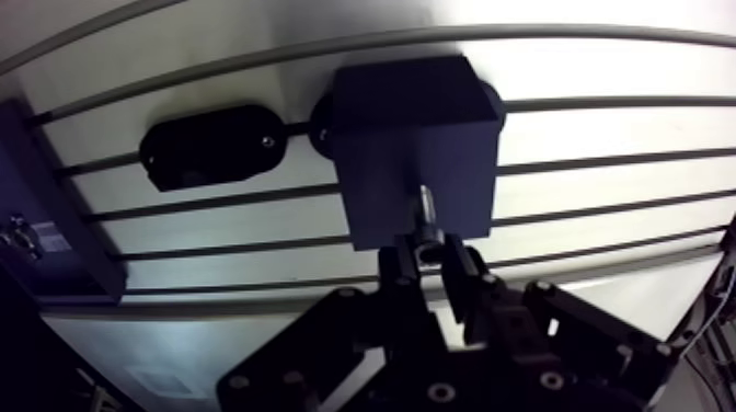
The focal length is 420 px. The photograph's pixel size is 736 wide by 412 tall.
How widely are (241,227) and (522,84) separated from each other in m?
0.223

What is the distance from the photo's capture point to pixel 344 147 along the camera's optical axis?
182 millimetres

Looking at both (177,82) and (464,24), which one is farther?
(177,82)

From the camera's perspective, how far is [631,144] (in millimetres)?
255

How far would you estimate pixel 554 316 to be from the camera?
0.392 ft

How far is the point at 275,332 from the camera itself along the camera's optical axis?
0.392 meters

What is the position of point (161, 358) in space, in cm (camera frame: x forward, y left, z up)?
(44.2, 22.7, -17.7)

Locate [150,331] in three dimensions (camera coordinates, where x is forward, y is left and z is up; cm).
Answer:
(40.1, 21.6, -13.0)

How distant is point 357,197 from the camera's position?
200 mm

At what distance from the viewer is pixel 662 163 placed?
0.265 metres

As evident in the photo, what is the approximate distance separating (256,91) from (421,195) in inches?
4.69

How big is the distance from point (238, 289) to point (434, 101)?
262 millimetres

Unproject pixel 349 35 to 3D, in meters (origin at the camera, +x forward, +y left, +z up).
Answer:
(0.221, 0.001, 0.098)

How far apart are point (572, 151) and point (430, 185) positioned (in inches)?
5.41

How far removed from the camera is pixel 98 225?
315 mm

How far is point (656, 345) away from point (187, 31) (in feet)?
0.847

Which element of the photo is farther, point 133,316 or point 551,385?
point 133,316

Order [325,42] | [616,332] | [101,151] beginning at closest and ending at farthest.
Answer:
[616,332] → [325,42] → [101,151]

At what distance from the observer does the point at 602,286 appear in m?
0.348

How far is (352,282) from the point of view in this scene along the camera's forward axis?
35.7 cm

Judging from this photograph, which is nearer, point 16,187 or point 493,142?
point 493,142

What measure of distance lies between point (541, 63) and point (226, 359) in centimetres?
41.9

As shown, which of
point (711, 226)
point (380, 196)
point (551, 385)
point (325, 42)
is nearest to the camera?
point (551, 385)
